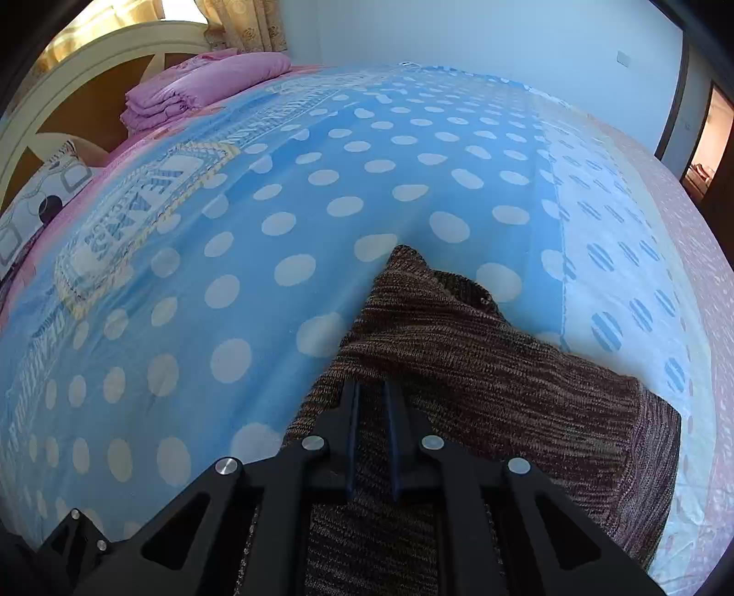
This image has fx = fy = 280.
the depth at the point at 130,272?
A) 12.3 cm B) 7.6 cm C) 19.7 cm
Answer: C)
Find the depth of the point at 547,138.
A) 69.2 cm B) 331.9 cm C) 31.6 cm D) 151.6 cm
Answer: C)
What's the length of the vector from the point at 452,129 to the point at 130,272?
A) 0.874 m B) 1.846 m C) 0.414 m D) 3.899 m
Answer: C)
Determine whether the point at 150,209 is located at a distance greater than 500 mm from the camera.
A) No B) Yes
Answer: A)
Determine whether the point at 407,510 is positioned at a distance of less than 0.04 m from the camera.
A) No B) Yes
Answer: A)
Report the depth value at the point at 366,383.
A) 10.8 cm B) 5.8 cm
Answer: A)
